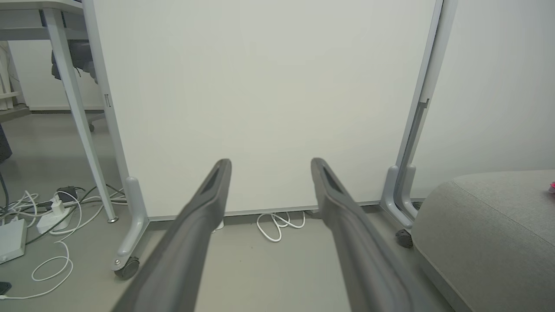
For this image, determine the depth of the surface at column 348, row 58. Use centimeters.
Estimated at 64.9 centimeters.
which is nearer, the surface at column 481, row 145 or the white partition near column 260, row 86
The white partition near column 260, row 86 is closer to the camera.
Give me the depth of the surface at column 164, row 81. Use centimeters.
The surface at column 164, row 81 sits about 60.0 centimeters away.
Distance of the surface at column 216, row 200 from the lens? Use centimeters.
Roughly 8.4 centimeters from the viewpoint.
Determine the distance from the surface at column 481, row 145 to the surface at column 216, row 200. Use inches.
Around 46.3 inches, point to point.
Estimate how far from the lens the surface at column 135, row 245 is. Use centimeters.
Close to 65.8 centimeters.
